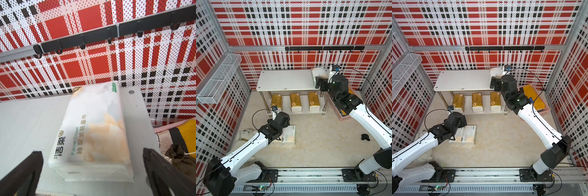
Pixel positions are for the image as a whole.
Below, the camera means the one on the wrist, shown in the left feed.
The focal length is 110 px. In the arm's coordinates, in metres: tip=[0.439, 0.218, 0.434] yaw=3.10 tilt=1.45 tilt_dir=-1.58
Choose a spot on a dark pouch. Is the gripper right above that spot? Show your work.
Dark pouch: pixel (183, 159)
Where the gripper would land: (105, 191)
Offset right in the image ~ 0.209 m
Offset up in the image ~ 0.128 m
Image right, in the arm's axes = (cos(yaw), sin(yaw)) = (cos(3.10), sin(3.10)) = (-0.999, 0.042)
Image up, in the arm's axes = (-sin(yaw), cos(yaw)) = (-0.042, -0.999)
Move = offset right * image right + offset up * image up = 0.209 * (-0.999, 0.042) + 0.128 * (-0.042, -0.999) = (-0.214, -0.119) m
Target = tip + move = (0.439, 0.218) + (-0.214, -0.119) = (0.225, 0.099) m
Length of the move = sqrt((-0.214)**2 + (-0.119)**2) = 0.245 m
Lined up (within 0.02 m)? 0.245 >= 0.02, so no
